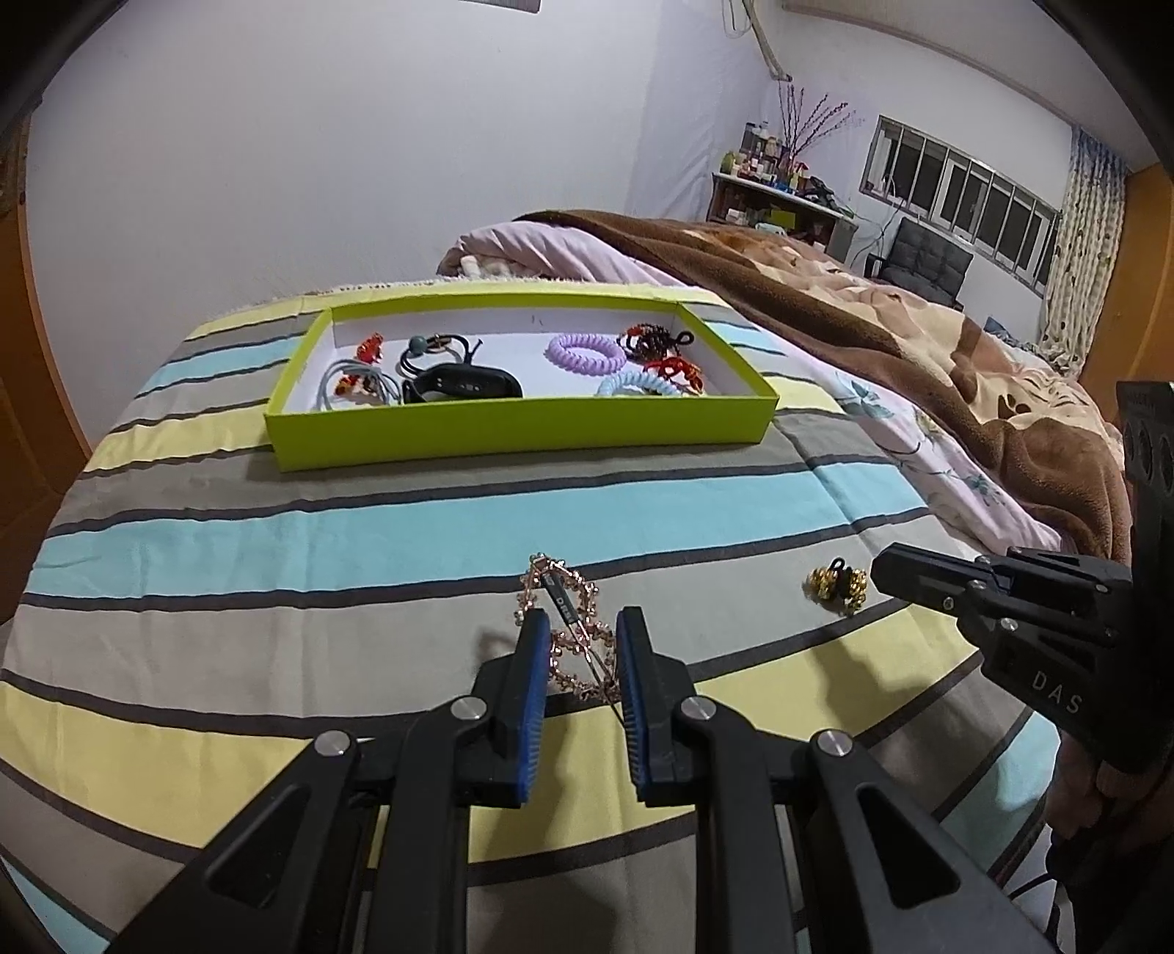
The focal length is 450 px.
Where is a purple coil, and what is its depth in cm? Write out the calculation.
Pixel: (560, 346)
Edge pixels: (545, 352), (626, 356)
Apparent size = sqrt((626 - 545)^2 + (356 - 352)^2) = 81 px
Real size: about 5.5 cm
Distance = focal length * real size / apparent size = 450 * 5.5 / 81 = 30.6 cm
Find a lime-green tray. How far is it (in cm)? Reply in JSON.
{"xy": [438, 428], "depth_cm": 19.8}
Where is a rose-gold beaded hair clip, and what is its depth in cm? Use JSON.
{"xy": [548, 574], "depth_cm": 14.0}
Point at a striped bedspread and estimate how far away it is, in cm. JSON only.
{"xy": [213, 607], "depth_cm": 13.4}
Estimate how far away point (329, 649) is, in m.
0.136
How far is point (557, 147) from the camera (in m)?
1.202
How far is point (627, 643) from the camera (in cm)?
9.6
